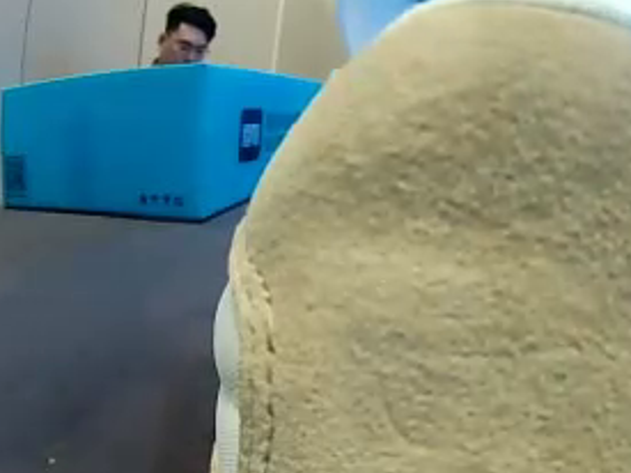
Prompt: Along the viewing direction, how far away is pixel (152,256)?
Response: 13.5 in

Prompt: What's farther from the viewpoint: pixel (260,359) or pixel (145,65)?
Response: pixel (145,65)

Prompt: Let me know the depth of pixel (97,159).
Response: 17.7 in

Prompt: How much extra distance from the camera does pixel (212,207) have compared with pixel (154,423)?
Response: 11.4 in

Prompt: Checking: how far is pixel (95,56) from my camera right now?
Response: 81.8 in

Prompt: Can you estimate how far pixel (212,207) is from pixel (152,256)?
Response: 4.6 in

